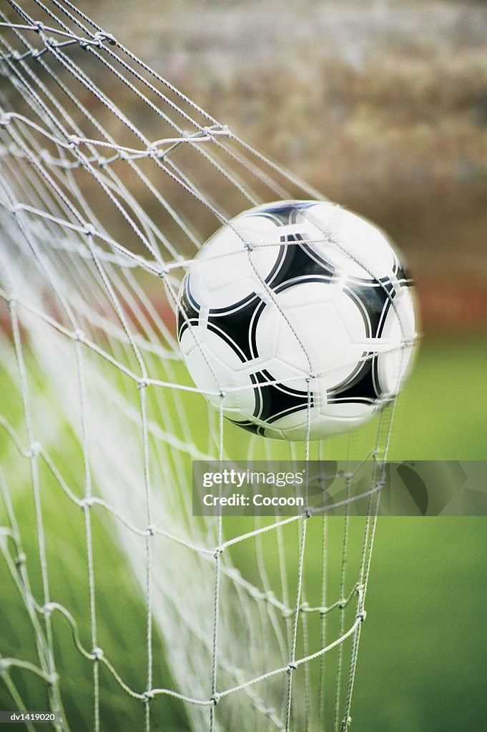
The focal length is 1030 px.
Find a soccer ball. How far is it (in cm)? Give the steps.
Pixel: (298, 319)
Endpoints: (252, 209), (342, 431)
Size in the image = sqrt((342 - 252)^2 + (431 - 209)^2) = 240 px
Physical size: about 22.0 cm
Distance from the camera = focal length * physical size / size in the image = 1030 * 22.0 / 240 = 94.4 cm
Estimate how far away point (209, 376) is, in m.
0.98
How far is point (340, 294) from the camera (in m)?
0.94
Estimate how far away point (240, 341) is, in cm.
94.7
